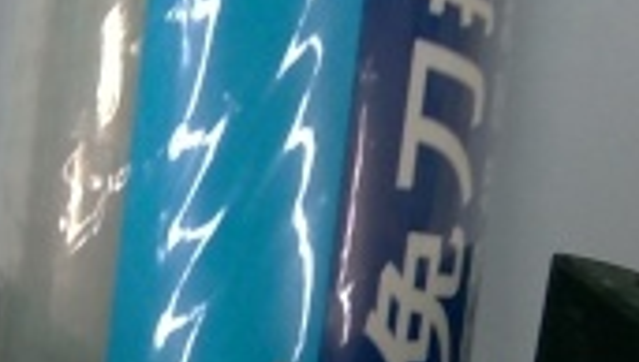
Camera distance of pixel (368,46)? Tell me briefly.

8.1 cm, roughly.

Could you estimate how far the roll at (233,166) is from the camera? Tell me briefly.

Around 7.8 cm.

